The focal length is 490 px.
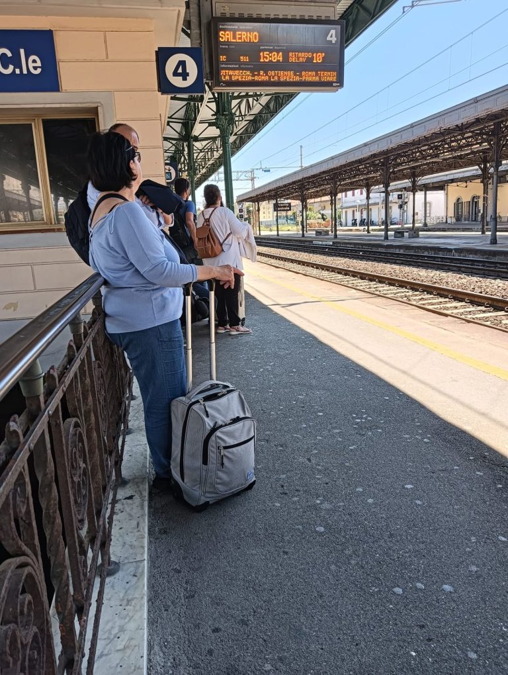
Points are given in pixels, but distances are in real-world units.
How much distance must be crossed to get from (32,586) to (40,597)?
5cm

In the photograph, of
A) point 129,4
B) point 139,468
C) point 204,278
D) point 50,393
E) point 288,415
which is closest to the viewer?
point 50,393

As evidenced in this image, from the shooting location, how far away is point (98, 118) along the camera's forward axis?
5562mm

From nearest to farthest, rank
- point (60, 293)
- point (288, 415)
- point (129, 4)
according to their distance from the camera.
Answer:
1. point (288, 415)
2. point (129, 4)
3. point (60, 293)

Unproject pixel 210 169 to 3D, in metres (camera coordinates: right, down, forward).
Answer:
(-3.05, -11.80, 34.34)

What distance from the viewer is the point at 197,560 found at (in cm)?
214

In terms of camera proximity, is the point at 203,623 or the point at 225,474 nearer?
the point at 203,623

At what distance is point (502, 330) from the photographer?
630 centimetres

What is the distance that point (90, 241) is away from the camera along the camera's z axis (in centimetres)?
229

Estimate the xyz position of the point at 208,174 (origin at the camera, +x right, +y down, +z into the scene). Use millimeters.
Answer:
(-3392, -12206, 36531)

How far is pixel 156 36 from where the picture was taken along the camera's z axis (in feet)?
19.5

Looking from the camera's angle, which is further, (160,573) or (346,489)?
(346,489)

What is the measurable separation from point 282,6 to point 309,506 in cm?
685

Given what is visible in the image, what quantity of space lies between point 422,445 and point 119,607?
82.6 inches

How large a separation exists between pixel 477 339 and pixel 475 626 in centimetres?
465

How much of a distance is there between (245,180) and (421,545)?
72514mm

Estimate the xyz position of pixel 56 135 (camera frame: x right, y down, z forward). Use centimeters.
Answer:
(-226, -231, 559)

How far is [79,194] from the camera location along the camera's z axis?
3062 millimetres

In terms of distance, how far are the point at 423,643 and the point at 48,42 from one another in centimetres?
608

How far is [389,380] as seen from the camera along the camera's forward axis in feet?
14.3

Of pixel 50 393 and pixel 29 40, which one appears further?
pixel 29 40

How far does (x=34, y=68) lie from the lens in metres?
5.18

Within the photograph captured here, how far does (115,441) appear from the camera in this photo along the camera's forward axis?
2607 millimetres
